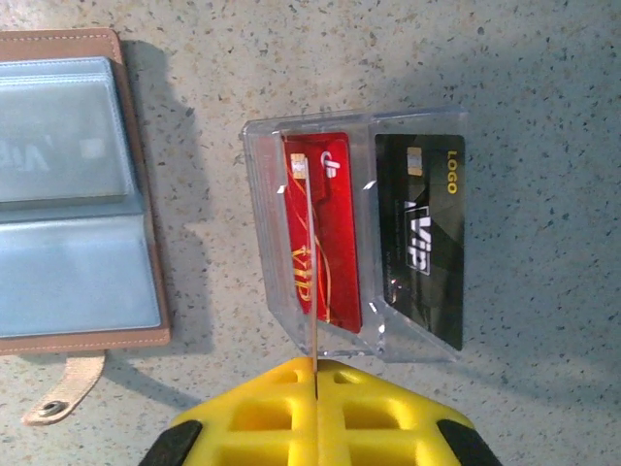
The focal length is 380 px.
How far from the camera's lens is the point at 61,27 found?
0.17 meters

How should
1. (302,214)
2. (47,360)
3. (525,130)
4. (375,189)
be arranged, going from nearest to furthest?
(375,189) < (302,214) < (525,130) < (47,360)

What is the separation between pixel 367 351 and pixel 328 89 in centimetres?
12.3

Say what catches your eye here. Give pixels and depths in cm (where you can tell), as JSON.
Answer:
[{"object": "clear tray", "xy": [257, 194]}, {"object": "credit card", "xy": [306, 262], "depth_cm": 17.8}, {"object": "black card", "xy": [420, 233], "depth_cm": 15.8}, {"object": "red card", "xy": [335, 233], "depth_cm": 16.0}]

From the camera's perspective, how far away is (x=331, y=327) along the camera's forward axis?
0.609 feet

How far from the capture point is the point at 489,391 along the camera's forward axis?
243 millimetres

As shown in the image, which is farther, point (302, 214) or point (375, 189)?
point (302, 214)

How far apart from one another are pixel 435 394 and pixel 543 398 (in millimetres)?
75

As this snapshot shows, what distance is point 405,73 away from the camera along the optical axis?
18.2 cm

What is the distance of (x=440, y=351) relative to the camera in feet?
0.52

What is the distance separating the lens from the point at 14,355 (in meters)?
0.22

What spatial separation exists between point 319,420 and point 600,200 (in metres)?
0.22

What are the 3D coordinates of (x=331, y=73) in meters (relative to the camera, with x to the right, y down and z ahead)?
(0.009, -0.078, 0.180)

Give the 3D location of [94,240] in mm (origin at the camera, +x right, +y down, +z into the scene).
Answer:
(-108, 2, 188)

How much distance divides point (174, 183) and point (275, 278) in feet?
0.24

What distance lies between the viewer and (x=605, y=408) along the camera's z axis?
0.25 metres

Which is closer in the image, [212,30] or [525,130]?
[212,30]

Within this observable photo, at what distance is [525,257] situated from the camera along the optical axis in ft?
0.71
